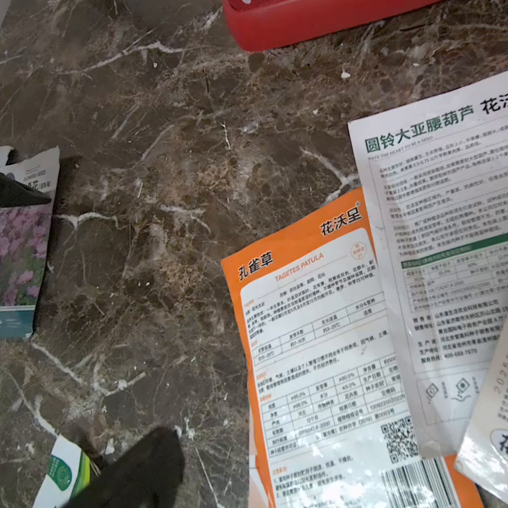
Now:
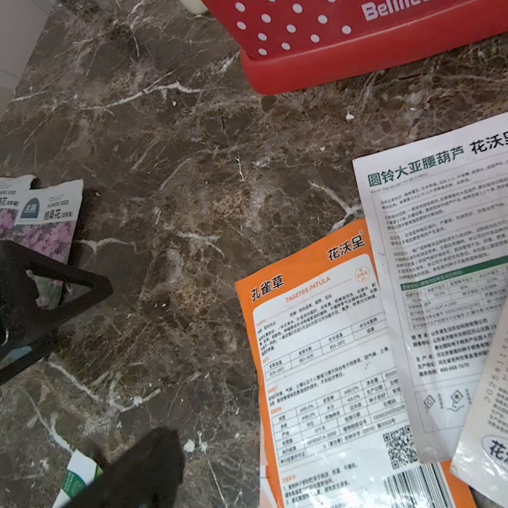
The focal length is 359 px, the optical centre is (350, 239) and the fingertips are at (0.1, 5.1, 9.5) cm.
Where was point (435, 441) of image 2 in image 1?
[439, 434]
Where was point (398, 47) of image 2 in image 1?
out of view
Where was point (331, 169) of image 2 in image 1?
[325, 134]
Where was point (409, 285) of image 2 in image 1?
[411, 262]
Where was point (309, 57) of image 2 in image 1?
[298, 5]
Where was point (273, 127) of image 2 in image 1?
[262, 89]
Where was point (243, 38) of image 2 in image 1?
out of view
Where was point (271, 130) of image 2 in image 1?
[259, 92]
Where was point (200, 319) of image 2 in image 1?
[185, 299]
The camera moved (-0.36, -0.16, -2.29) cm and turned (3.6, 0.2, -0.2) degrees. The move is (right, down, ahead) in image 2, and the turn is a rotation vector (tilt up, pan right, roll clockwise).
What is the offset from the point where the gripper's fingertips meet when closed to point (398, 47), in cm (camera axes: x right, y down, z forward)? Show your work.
Same point in image 1: out of view, so can't triangulate
Depth by eye ≈ 24.5 cm
Right of the camera ≈ 3.3 cm
Down from the camera ≈ -12.2 cm
Offset = (right, down, depth) - fingertips = (3.3, -12.2, 24.5) - (0.1, 5.1, 9.5) = (3.2, -17.3, 15.0) cm
Between the fingers? no
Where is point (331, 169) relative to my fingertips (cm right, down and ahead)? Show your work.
Same point in image 1: (325, 134)
Lens distortion: small, but non-square pixels can throw off triangulation
Depth by eye ≈ 27.2 cm
Right of the camera ≈ -1.5 cm
Down from the camera ≈ -5.0 cm
Offset = (right, down, depth) - fingertips = (-1.5, -5.0, 27.2) - (0.1, 5.1, 9.5) = (-1.6, -10.1, 17.7) cm
Between the fingers? no
